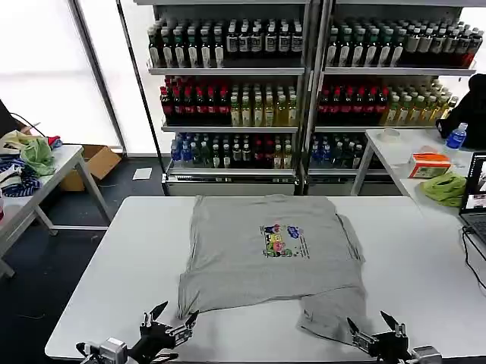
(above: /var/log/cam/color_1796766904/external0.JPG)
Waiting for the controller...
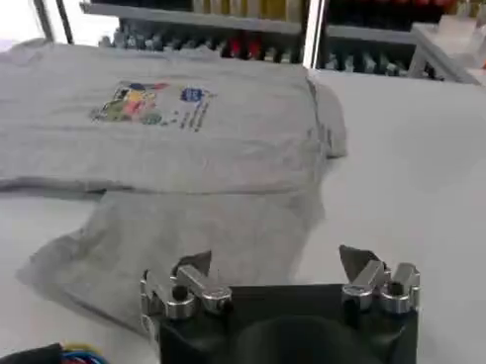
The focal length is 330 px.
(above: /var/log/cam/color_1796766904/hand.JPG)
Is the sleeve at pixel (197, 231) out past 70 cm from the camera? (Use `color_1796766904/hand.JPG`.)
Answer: No
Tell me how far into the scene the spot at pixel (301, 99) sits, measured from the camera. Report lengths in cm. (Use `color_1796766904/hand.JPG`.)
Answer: 51.3 cm
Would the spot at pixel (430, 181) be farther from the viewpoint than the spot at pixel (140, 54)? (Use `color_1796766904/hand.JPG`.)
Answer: No
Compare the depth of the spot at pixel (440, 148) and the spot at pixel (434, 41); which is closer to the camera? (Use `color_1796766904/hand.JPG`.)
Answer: The spot at pixel (440, 148)
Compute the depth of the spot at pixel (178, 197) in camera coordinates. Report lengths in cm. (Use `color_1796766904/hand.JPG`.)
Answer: 31.9 cm
